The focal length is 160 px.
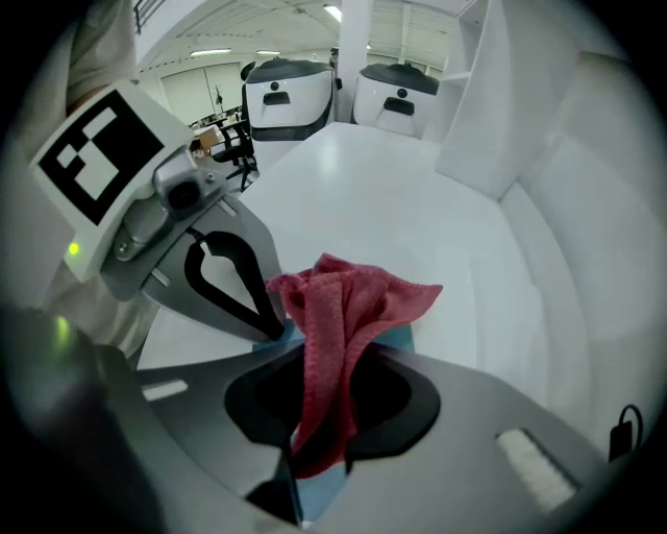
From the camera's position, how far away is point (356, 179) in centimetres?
27.3

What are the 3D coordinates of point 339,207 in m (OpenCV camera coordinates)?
(0.005, -0.087, 0.232)

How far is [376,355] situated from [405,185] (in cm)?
31.4

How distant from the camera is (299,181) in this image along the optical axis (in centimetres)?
25.9

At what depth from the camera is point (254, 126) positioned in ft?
2.41

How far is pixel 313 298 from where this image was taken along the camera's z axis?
0.09 metres

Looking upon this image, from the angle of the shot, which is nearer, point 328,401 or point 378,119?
point 328,401

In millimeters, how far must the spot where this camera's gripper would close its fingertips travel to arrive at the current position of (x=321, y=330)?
27

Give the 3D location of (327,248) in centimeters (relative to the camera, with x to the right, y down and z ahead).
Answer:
(-1.0, -1.9, 19.3)

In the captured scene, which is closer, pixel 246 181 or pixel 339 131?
pixel 339 131

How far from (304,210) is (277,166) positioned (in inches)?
6.25

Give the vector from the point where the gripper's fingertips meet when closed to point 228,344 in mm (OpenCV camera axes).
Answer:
(-100, 28, 22)

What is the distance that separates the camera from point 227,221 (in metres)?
0.09

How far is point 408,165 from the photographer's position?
329 millimetres

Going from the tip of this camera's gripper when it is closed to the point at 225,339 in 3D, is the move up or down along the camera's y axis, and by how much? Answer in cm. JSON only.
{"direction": "down", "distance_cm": 2.3}

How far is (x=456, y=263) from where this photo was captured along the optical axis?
0.20 m

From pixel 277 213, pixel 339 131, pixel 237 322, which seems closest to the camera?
pixel 237 322

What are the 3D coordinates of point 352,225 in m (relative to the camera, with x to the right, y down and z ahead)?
(0.024, -0.053, 0.215)

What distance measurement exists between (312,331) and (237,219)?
0.296 feet

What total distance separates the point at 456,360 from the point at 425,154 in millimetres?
529

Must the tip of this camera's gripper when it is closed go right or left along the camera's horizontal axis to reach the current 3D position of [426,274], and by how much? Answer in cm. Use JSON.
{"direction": "right", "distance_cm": 12.3}

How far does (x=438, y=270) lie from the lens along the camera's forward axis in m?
0.19

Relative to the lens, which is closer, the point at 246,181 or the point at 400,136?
the point at 400,136

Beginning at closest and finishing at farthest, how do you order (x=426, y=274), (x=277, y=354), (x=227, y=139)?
1. (x=277, y=354)
2. (x=426, y=274)
3. (x=227, y=139)

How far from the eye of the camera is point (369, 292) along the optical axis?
0.10 meters

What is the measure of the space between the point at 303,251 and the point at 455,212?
0.29 metres

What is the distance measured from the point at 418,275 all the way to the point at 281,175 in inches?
11.37
